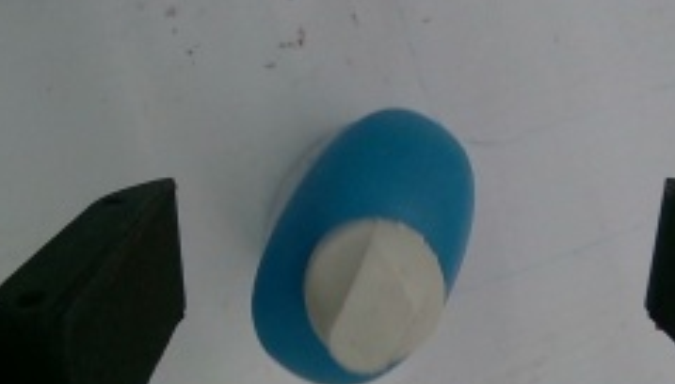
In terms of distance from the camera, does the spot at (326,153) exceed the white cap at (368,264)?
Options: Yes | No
Yes
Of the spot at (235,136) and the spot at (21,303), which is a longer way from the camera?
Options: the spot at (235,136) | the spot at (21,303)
the spot at (235,136)
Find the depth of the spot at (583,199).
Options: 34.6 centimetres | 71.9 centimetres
34.6 centimetres
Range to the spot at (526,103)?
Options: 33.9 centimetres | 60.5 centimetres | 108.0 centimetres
33.9 centimetres
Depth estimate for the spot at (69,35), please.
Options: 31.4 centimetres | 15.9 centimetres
31.4 centimetres
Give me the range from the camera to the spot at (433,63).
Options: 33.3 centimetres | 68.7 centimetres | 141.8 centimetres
33.3 centimetres
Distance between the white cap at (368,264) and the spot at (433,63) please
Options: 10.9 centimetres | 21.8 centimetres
21.8 centimetres
